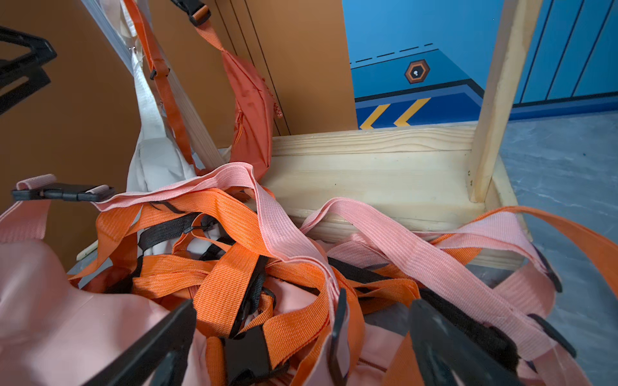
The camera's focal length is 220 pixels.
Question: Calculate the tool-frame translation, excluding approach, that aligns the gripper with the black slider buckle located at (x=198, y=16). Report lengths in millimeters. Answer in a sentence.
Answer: Move the gripper 169 mm to the left and 163 mm up.

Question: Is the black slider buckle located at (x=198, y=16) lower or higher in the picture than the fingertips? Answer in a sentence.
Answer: The black slider buckle located at (x=198, y=16) is higher in the picture.

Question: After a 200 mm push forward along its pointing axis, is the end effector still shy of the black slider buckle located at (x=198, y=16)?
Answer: yep

